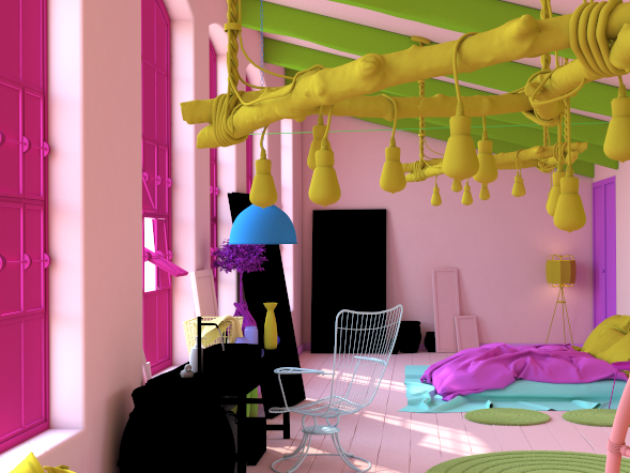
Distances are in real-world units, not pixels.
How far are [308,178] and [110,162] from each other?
935cm

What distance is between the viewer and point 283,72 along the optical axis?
42.5 feet

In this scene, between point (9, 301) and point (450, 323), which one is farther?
point (450, 323)

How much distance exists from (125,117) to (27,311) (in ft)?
5.01

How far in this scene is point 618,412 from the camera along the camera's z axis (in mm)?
2496

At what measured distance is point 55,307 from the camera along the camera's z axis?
17.0 ft

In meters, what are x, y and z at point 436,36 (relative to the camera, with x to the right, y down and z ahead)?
(1.13, -1.85, 8.77)

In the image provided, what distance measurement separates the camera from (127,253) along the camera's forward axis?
593cm

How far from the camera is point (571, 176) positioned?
2996 millimetres

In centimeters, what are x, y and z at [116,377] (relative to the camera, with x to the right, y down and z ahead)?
(-118, 84, 568)

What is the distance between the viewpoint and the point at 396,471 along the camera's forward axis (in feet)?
23.0

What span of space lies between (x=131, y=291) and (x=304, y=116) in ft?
10.4

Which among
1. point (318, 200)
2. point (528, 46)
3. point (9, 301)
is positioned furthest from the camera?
point (9, 301)

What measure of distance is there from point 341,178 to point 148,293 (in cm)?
800

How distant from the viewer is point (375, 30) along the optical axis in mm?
9090

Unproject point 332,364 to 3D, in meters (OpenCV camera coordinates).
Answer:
(0.24, 1.77, 13.15)

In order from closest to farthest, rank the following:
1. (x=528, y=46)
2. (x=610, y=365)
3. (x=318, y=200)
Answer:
(x=528, y=46)
(x=318, y=200)
(x=610, y=365)

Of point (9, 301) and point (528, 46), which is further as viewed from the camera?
point (9, 301)

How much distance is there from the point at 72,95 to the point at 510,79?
16.3ft

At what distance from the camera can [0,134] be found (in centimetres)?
455

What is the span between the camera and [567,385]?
997 cm

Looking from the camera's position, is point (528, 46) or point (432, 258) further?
point (432, 258)

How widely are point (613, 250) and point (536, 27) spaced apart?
11161 millimetres
